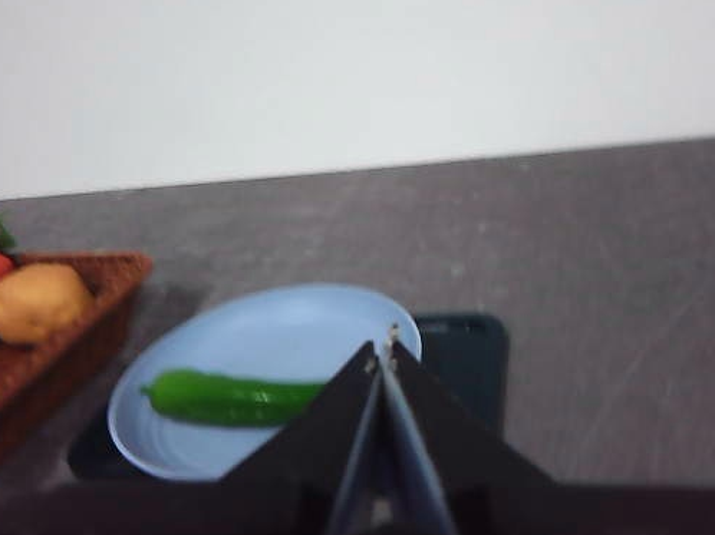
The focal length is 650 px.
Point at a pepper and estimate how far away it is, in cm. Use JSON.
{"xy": [184, 393], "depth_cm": 40.1}
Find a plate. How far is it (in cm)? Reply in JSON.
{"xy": [295, 332], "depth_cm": 49.1}
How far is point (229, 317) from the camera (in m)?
0.50
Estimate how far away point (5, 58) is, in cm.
84.5
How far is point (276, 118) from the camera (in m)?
0.81
